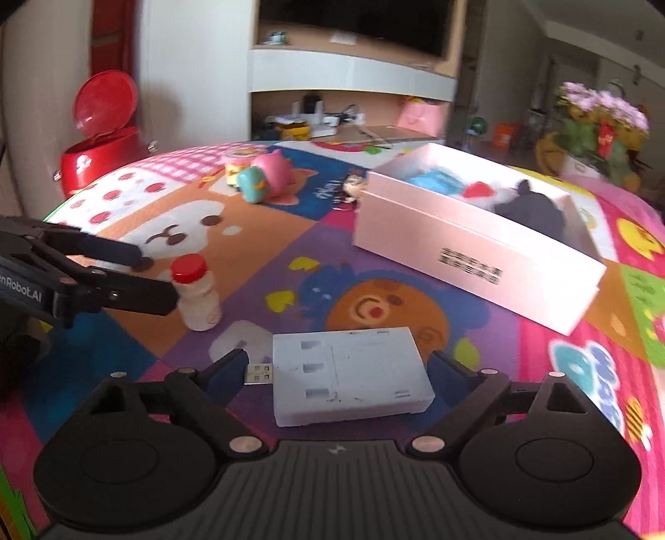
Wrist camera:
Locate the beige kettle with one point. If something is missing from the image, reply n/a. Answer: n/a
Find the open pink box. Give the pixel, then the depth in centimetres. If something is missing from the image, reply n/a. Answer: (478, 258), 20.7cm
